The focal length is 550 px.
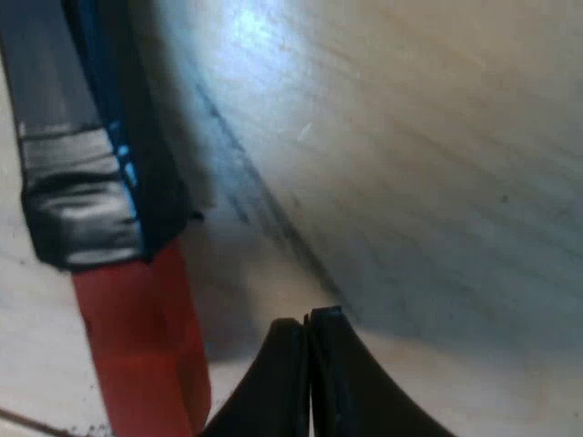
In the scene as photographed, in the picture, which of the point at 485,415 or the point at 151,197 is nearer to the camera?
the point at 151,197

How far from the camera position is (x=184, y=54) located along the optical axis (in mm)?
120

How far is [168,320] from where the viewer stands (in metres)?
0.120

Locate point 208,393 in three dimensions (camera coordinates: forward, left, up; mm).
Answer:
(136, 22, -40)

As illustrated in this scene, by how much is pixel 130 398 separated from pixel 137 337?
0.016 metres

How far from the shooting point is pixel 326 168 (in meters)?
0.128

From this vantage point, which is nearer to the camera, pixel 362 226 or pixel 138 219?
pixel 138 219

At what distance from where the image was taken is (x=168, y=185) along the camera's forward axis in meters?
0.118

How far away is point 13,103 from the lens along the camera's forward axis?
103 millimetres

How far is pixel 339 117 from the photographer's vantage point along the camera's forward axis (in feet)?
0.403

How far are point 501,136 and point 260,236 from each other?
2.35 inches

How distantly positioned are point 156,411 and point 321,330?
0.047 metres

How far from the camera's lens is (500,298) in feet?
0.451

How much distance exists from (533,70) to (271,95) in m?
0.054

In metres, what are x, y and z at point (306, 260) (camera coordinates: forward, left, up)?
(0.138, -0.002, -0.008)

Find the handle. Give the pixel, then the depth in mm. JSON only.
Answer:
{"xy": [91, 164], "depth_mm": 105}

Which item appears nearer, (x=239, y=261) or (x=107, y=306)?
(x=107, y=306)

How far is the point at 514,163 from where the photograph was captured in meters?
0.123
